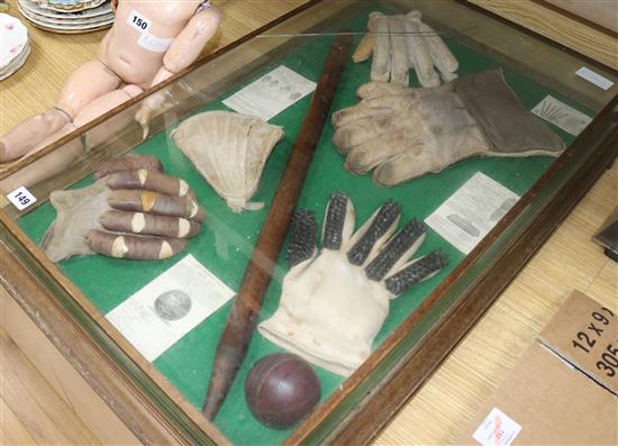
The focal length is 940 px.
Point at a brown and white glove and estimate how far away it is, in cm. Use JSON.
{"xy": [436, 127], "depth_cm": 121.8}
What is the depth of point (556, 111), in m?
1.26
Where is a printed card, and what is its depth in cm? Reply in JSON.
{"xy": [170, 307], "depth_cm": 99.6}
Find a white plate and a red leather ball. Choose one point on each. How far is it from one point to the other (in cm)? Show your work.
White plate: at (65, 19), depth: about 149.4 cm
Red leather ball: at (281, 390), depth: about 92.0 cm
Gap in the image plane: about 60.7 cm
Depth gap = 149.4 - 92.0 = 57.4 cm
Total distance = sqrt(gap in the image plane^2 + depth gap^2) = sqrt(60.7^2 + 57.4^2) = 83.5 cm
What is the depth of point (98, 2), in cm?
149.7
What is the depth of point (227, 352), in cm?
96.4
